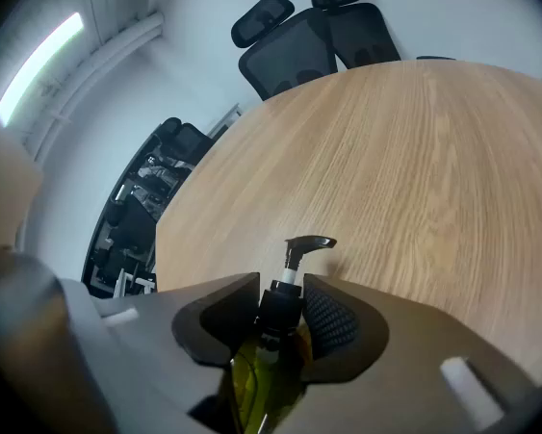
What's the distance from my viewpoint to the point at column 219, row 165 (metres)?
Answer: about 0.387 m
Depth to the point at column 211, row 137, please. In metres, please.
Answer: about 1.172 m
So how far away from us is the point at column 278, row 77 in this picture (metres)?
Answer: about 0.463 m
Between the point at column 219, row 87 and the point at column 186, row 200, what's closest to the camera?
Answer: the point at column 186, row 200
Does the camera see the point at column 254, row 152 at a greater distance than the point at column 410, row 295? Answer yes or no.
Answer: yes
